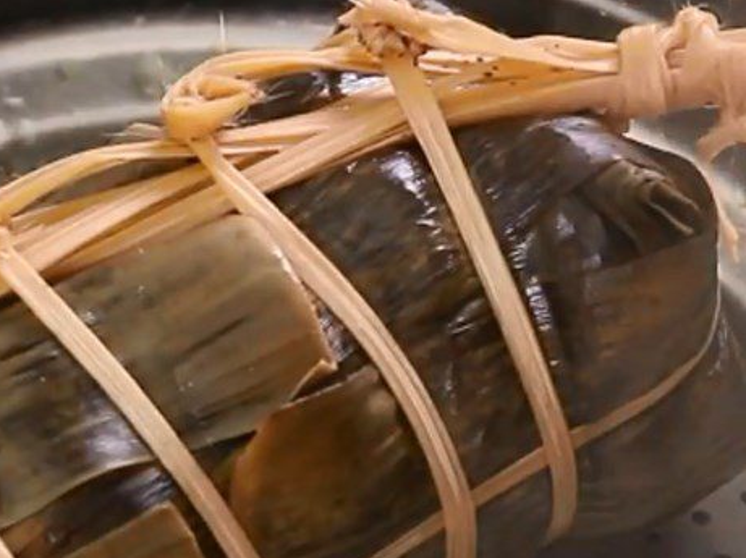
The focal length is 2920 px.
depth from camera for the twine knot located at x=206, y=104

0.45 meters

